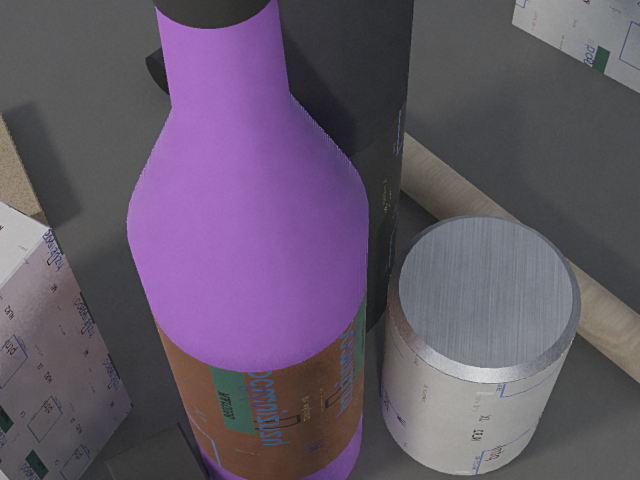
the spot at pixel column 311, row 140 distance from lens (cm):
28.7
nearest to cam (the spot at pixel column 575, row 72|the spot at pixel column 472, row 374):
spot at pixel column 472, row 374
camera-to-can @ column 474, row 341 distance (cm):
38.1
